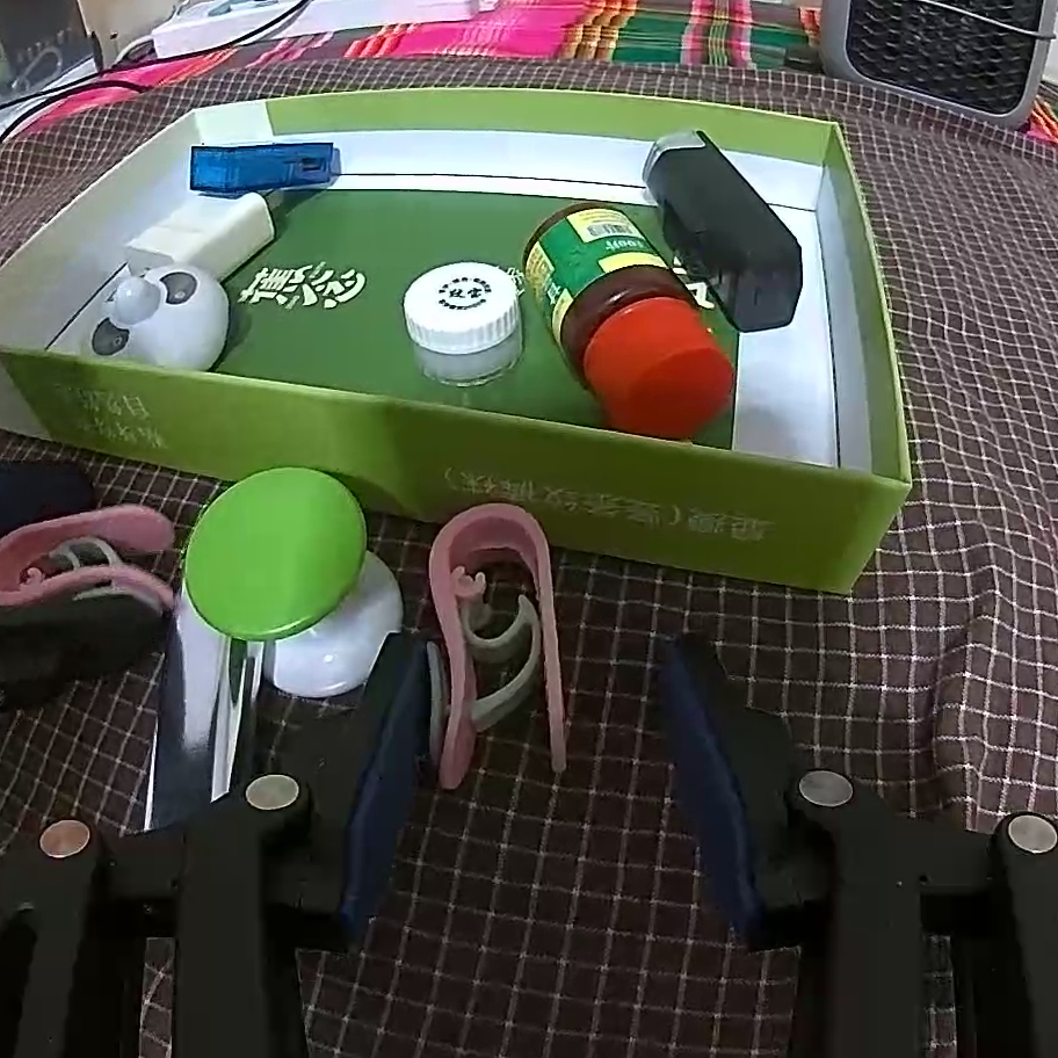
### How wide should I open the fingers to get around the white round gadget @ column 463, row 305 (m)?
0.026 meters

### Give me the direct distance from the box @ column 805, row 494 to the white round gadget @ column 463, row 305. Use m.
0.087 meters

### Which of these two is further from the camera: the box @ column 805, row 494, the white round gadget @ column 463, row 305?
the white round gadget

